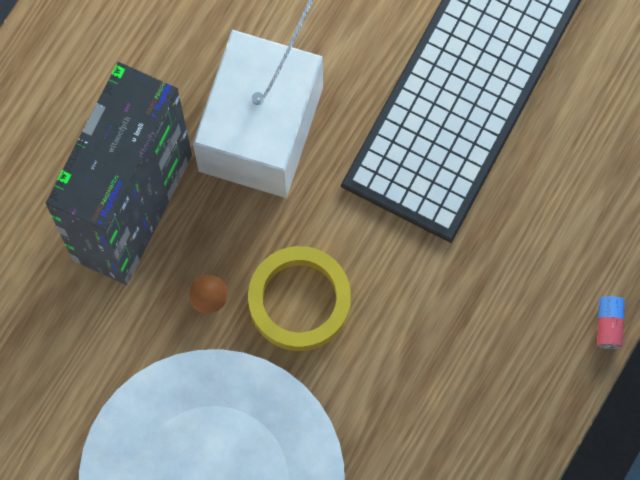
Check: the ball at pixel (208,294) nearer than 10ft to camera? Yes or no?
yes
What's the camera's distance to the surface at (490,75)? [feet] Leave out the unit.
7.9
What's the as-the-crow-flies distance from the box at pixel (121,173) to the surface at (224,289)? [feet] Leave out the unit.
0.8
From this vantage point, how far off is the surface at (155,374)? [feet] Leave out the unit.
7.6
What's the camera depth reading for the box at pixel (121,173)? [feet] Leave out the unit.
7.0
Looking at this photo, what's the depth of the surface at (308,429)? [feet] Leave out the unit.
7.6
